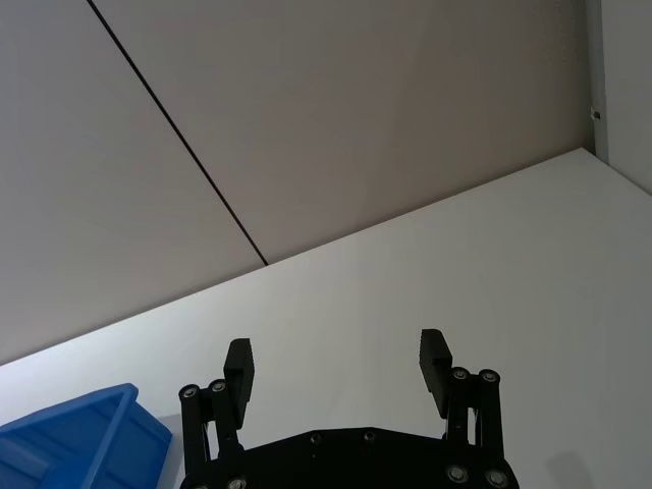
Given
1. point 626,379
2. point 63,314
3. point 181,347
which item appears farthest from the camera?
point 63,314

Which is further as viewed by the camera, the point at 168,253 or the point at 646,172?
the point at 168,253

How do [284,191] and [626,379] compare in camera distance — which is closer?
[626,379]

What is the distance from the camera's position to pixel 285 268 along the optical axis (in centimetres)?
53.2

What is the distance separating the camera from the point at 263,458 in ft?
0.35

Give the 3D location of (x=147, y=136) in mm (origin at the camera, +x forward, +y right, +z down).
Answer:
(458, -203, -125)

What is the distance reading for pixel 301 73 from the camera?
42.0cm

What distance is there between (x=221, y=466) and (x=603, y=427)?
25.4cm

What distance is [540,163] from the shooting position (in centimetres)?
46.7

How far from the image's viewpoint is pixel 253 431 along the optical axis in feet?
1.18

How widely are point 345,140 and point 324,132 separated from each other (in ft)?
0.09

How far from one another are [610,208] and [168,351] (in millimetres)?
511

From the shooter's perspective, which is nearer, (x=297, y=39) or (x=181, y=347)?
(x=297, y=39)

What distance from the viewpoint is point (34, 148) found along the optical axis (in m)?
0.47

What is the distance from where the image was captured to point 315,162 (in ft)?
1.58

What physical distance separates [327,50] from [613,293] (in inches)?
13.34

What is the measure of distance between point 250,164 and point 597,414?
0.40 m

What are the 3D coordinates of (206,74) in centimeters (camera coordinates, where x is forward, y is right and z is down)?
(42.0, -12.3, -17.9)

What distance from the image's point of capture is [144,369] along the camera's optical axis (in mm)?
496

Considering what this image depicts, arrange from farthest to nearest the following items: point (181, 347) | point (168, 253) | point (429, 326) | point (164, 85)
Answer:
point (168, 253) → point (181, 347) → point (164, 85) → point (429, 326)

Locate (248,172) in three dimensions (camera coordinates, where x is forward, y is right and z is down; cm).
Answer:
(48.7, -9.2, -8.8)

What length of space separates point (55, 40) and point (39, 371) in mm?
469

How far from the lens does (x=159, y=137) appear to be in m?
0.46
